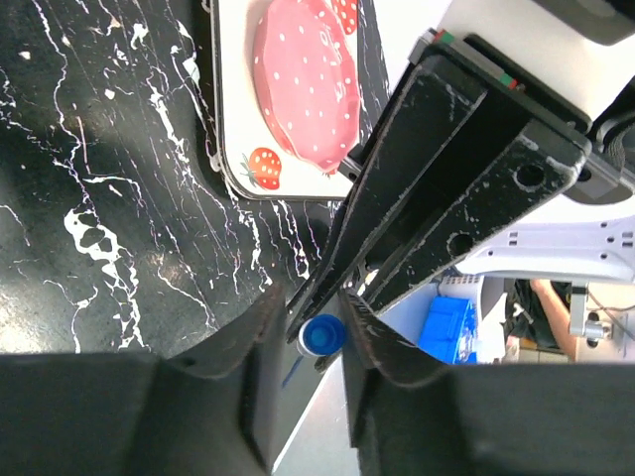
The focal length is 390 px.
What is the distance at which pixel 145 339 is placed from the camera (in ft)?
0.94

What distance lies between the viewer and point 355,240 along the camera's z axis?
149 mm

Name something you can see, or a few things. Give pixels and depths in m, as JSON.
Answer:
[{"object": "thin blue-capped tube", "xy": [321, 335], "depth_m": 0.122}]

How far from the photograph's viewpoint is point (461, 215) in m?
0.13

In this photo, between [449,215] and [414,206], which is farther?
[414,206]

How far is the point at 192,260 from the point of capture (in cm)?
32.3

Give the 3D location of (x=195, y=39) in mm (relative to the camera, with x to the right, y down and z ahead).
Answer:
(-102, -169, 319)

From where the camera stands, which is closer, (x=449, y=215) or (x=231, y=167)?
(x=449, y=215)

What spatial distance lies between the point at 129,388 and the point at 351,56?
533 millimetres

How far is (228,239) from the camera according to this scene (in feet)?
1.17

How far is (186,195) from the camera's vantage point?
315 mm

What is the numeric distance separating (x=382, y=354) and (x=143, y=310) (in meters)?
0.25

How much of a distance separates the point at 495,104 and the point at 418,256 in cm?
5.7

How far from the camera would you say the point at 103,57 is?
0.836 feet

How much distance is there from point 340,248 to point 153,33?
24.6 cm

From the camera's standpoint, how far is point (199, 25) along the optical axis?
12.66 inches

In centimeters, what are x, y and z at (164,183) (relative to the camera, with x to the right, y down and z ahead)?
(-12.0, -4.5, 29.8)

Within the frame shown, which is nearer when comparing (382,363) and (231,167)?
(382,363)
